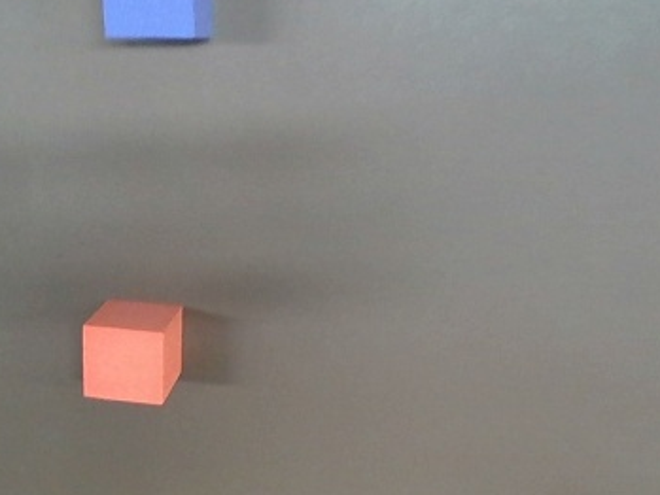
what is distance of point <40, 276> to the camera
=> Looks like 0.602 metres.
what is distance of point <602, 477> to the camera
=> Looks like 0.623 metres.
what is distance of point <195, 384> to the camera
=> Looks like 0.620 metres.
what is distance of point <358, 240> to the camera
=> Looks like 0.578 metres.
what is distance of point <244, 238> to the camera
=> Looks like 0.582 metres.
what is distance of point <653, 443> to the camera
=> Looks like 0.611 metres.
